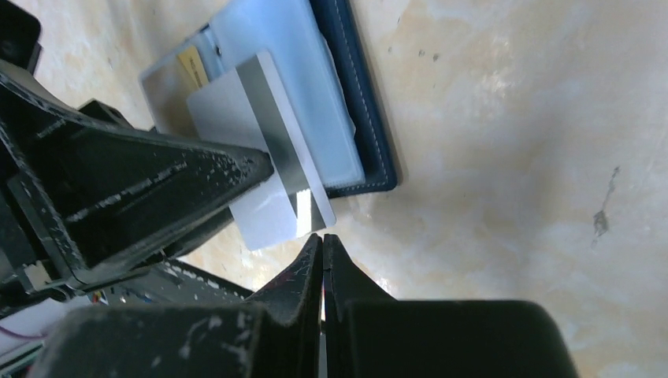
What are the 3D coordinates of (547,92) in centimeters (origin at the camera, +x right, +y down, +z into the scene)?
(6.5, -3.0, 10.3)

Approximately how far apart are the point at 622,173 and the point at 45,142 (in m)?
0.20

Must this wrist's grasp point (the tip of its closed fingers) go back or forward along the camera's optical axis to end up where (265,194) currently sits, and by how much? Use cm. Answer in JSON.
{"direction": "forward", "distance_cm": 2.2}

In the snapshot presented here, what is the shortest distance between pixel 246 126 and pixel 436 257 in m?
0.11

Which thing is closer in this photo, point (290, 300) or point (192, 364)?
point (192, 364)

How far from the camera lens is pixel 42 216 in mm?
132

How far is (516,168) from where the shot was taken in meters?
0.12

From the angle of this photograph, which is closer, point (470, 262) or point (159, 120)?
point (470, 262)

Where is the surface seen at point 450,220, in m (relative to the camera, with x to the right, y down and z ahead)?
(0.046, 0.012, 0.136)

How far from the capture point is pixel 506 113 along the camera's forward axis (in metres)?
0.11

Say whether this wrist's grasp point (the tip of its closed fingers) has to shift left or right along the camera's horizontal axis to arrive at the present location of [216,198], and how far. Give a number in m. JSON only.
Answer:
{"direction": "left", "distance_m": 0.044}

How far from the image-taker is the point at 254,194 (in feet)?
0.57

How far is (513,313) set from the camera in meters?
0.03

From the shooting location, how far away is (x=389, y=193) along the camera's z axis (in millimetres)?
149

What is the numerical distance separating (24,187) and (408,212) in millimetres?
156

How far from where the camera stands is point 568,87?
0.10m

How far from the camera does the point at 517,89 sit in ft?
0.35

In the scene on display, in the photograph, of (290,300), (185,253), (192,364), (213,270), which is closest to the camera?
(192,364)

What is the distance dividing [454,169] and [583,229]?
4.5 centimetres

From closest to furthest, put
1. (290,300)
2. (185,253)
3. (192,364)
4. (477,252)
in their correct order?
(192,364) → (290,300) → (477,252) → (185,253)

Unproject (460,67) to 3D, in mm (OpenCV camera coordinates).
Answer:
(43, -42, 115)

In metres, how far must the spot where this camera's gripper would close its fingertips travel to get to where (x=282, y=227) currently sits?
0.03

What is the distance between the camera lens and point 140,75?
8.81 inches

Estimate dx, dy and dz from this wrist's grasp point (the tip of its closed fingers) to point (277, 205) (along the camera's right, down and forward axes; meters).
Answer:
(-0.024, -0.013, 0.019)

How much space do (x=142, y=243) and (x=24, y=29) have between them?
0.479 ft

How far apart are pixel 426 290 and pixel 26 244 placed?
0.549 feet

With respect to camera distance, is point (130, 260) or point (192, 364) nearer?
point (192, 364)
